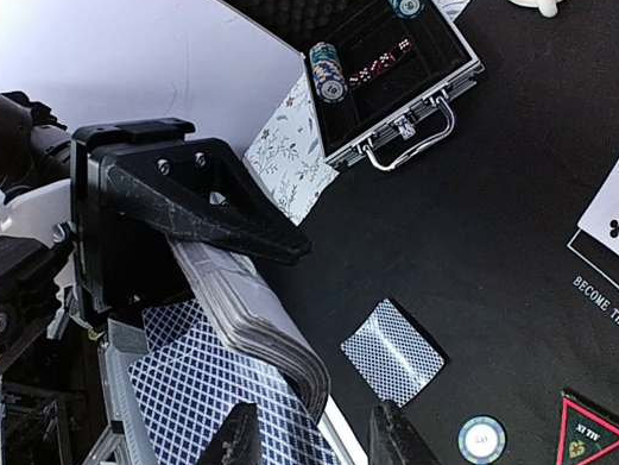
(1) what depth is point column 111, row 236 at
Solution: 15.0 centimeters
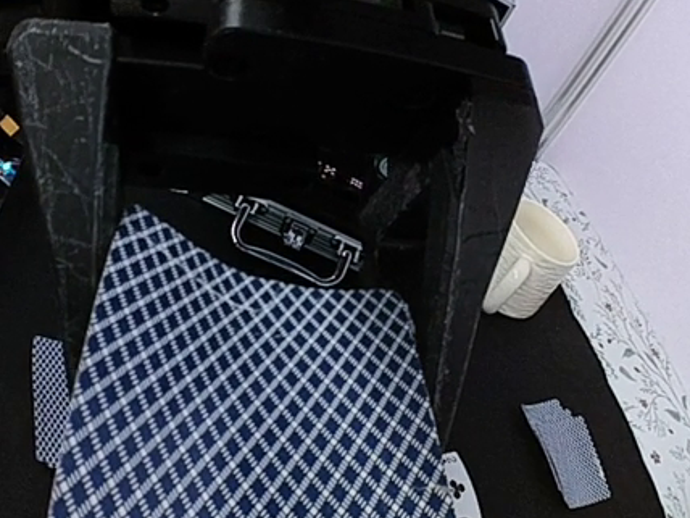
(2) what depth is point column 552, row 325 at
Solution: 56.8 centimeters
